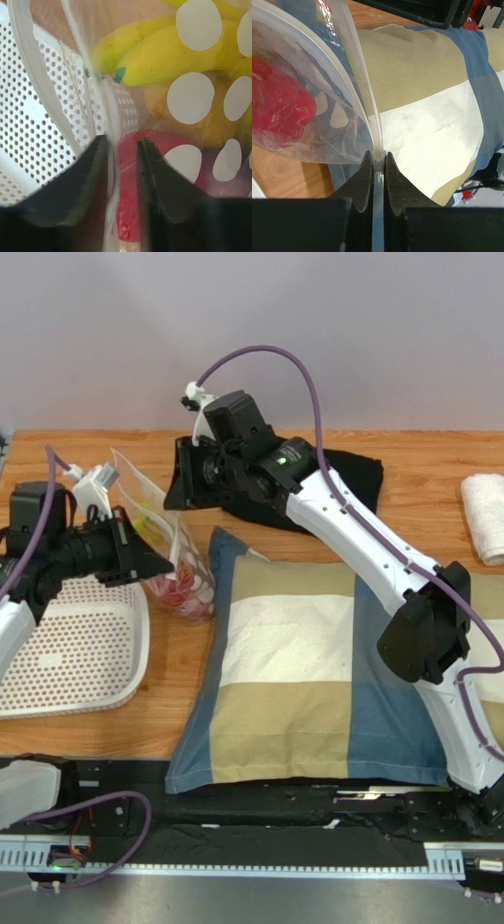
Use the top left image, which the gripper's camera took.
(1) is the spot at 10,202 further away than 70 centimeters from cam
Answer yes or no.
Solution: no
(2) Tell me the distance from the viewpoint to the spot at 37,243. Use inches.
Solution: 1.8 inches
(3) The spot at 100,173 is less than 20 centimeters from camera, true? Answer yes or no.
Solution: yes
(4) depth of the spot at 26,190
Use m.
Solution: 0.481 meters
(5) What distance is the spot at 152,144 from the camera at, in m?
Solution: 0.129 meters
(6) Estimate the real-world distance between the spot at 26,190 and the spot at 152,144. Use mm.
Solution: 389 millimeters
